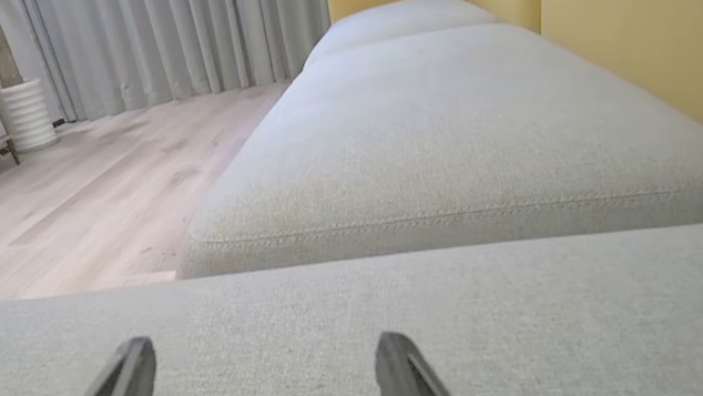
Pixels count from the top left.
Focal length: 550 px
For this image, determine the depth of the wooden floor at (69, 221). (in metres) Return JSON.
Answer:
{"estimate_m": 1.743}
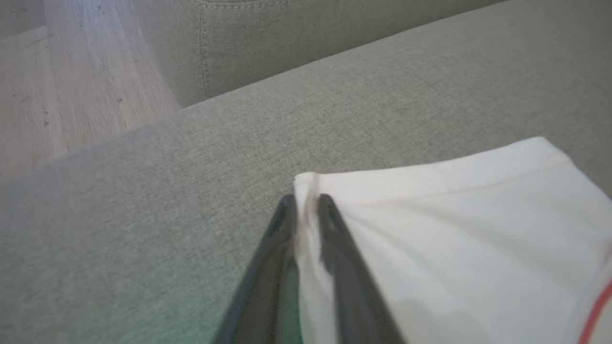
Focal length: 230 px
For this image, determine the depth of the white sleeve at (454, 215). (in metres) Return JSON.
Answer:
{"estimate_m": 0.103}
